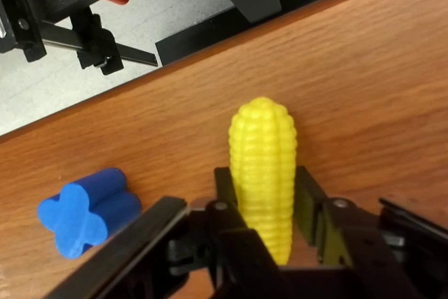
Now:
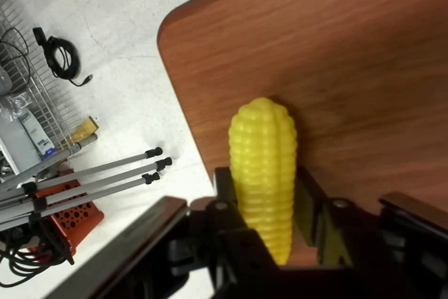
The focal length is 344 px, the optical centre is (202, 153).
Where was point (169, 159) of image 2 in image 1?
hidden
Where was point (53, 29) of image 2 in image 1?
out of view
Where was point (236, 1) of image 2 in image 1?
out of view
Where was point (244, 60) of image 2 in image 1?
out of view
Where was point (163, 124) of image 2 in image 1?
hidden
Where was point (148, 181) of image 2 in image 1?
hidden
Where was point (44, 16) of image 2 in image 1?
out of view
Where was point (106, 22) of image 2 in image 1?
[13, 123]
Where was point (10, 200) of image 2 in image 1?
out of view
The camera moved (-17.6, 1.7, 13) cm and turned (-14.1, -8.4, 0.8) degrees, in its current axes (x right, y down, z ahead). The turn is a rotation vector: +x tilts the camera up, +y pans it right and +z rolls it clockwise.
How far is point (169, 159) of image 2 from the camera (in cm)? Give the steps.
Match in image 1: hidden, so can't triangulate
Estimated depth ≈ 117.3 cm
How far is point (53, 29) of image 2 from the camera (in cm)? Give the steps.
Match in image 1: out of view, so can't triangulate
Estimated depth ≈ 115.4 cm
